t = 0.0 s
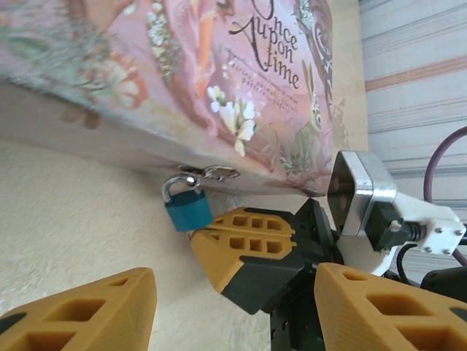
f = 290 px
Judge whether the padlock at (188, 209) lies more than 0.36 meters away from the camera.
No

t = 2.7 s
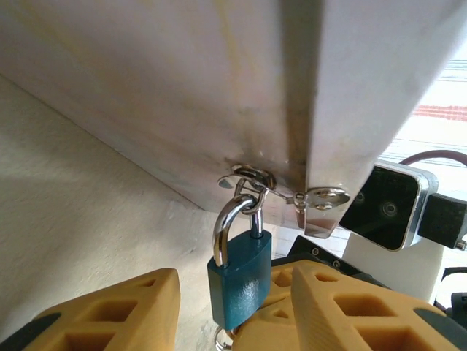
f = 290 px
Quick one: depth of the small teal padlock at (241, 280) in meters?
Roughly 0.088 meters

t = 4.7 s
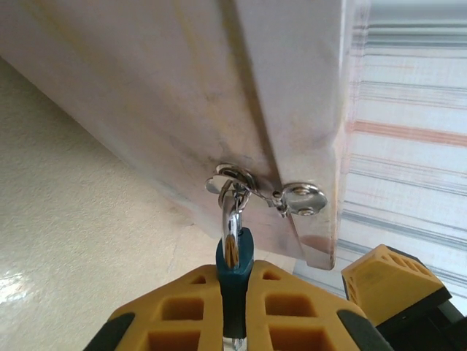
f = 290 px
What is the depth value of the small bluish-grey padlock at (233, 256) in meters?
Roughly 0.077 meters

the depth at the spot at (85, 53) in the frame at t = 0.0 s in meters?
Roughly 0.088 meters

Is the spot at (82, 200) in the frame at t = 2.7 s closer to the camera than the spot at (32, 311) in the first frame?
No

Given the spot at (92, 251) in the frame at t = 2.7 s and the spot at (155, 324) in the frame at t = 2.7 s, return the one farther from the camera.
The spot at (92, 251) in the frame at t = 2.7 s

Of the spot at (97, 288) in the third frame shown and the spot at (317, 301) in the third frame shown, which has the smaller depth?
The spot at (317, 301) in the third frame shown

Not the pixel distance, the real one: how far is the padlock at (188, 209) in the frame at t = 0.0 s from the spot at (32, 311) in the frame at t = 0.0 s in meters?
Roughly 0.106 meters

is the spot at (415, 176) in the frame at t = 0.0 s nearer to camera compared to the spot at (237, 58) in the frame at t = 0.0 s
No

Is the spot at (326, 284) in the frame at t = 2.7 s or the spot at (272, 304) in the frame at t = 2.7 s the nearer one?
The spot at (326, 284) in the frame at t = 2.7 s

